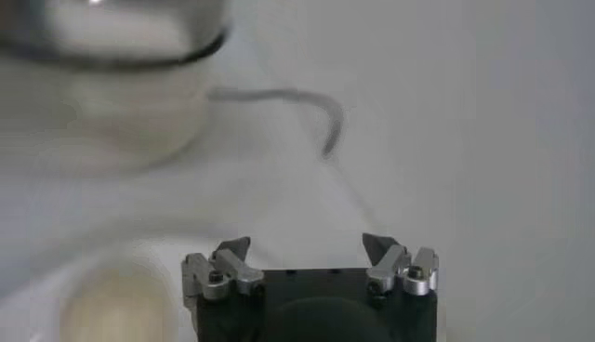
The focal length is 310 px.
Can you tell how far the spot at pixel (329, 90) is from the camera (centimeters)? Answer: 61.5 cm
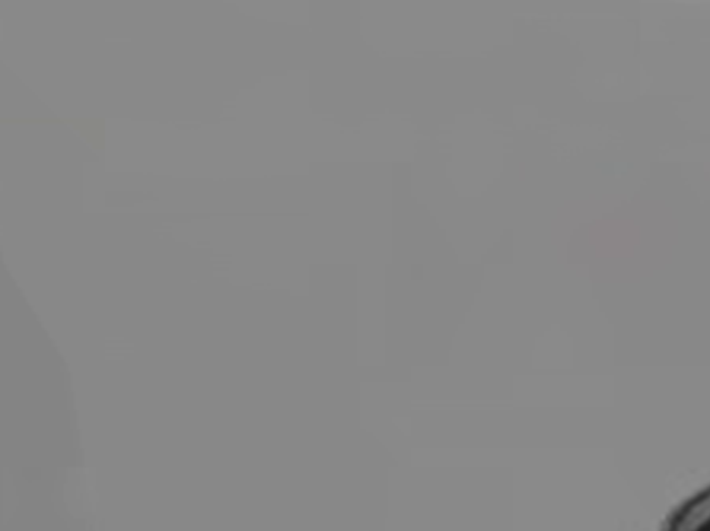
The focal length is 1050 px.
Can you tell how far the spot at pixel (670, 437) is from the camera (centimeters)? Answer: 64.8 cm
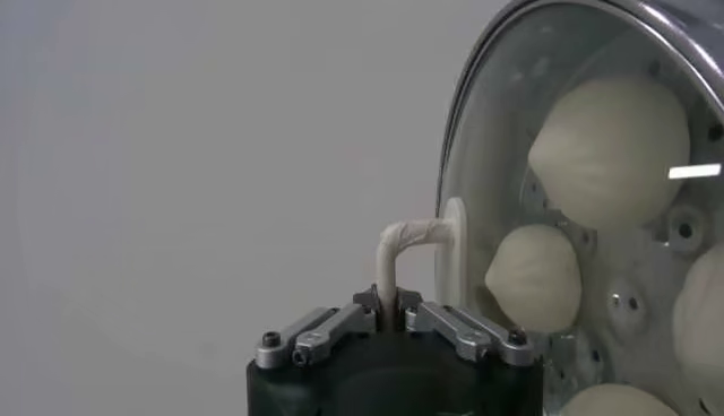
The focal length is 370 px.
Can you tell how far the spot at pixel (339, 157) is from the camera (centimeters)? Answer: 49.6 cm
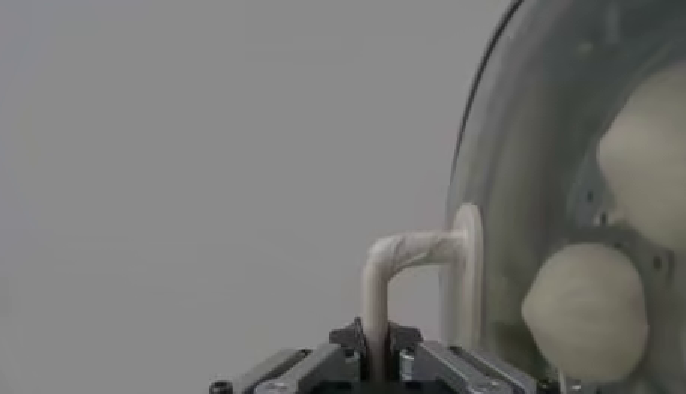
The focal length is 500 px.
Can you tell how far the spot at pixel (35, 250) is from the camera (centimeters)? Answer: 48.4 cm
